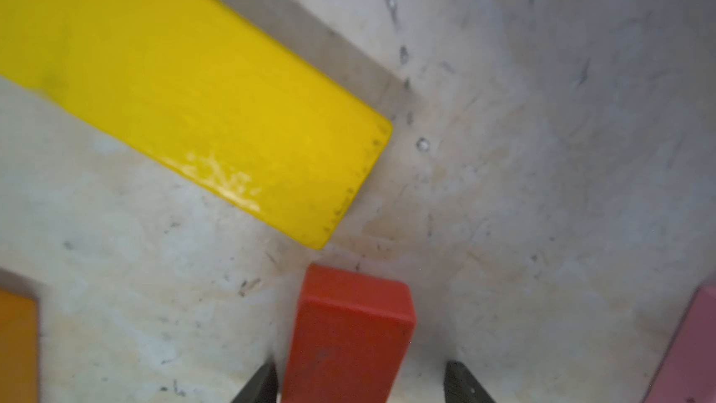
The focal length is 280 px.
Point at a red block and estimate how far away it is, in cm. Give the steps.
Pixel: (356, 317)
Opposite edges: (290, 352), (396, 374)
Apparent size = sqrt((396 - 290)**2 + (374 - 352)**2) = 108 px
Real size ~ 2.7 cm
Distance from the camera = focal length * real size / apparent size = 280 * 2.7 / 108 = 7.0 cm
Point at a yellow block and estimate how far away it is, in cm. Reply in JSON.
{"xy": [308, 146], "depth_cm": 5.4}
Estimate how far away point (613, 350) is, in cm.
9.0
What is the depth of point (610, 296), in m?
0.082
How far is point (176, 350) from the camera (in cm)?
8.7
